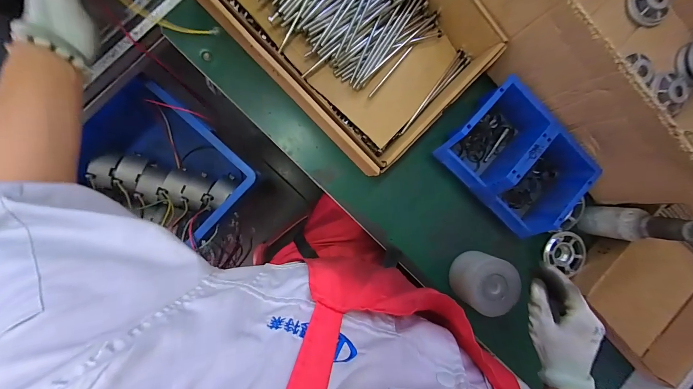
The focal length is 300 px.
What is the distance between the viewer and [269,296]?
254 millimetres

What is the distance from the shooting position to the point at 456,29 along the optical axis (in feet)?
1.545

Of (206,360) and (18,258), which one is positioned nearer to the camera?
(206,360)

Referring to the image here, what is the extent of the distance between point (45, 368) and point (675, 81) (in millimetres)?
871

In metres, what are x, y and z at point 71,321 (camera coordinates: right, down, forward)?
(-0.166, 0.077, 0.184)

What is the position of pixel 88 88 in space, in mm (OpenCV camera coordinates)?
(-366, -152, 433)

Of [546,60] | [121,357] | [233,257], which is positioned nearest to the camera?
[121,357]

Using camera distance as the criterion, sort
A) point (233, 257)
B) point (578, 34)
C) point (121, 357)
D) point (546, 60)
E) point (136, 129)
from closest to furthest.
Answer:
point (121, 357) → point (578, 34) → point (546, 60) → point (136, 129) → point (233, 257)

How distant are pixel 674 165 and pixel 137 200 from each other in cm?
87.1

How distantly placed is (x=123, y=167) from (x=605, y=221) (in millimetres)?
882

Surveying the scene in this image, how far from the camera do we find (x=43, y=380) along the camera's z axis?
0.150m

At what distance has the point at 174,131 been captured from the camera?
2.277 feet

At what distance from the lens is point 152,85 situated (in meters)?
0.532

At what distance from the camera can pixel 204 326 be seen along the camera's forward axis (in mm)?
204

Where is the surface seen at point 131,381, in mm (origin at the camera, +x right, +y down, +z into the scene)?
(-111, 97, 157)

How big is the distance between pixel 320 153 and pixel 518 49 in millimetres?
326

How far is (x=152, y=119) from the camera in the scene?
26.20 inches

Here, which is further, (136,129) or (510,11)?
(136,129)

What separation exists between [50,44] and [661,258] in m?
0.923

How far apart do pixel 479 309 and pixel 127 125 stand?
75.6 centimetres

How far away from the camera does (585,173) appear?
1.572 ft

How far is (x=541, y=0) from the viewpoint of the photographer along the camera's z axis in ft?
1.190

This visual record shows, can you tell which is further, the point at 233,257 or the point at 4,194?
the point at 233,257
